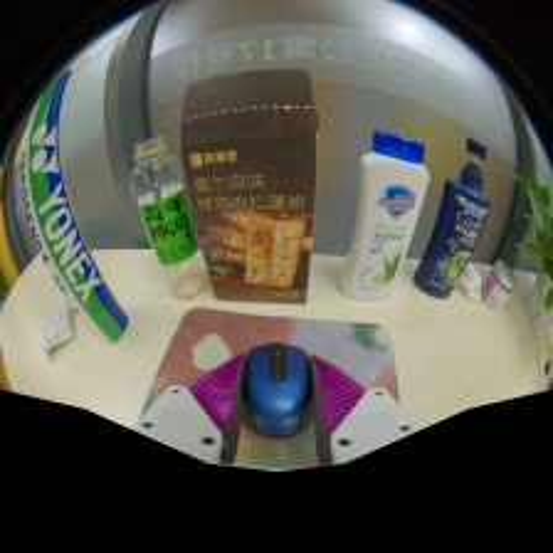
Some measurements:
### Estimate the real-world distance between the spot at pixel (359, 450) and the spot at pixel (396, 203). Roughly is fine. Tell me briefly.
Somewhere around 20 centimeters.

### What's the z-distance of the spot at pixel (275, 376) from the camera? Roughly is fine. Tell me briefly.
Somewhere near 12 centimeters.

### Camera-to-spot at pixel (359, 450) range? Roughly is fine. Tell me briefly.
Maybe 5 centimeters.

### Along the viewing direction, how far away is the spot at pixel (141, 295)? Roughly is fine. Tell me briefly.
Roughly 29 centimeters.

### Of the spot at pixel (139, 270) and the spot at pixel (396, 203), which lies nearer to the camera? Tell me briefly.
The nearer one is the spot at pixel (396, 203).

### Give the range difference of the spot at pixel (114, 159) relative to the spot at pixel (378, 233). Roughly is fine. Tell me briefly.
Around 7 centimeters deeper.

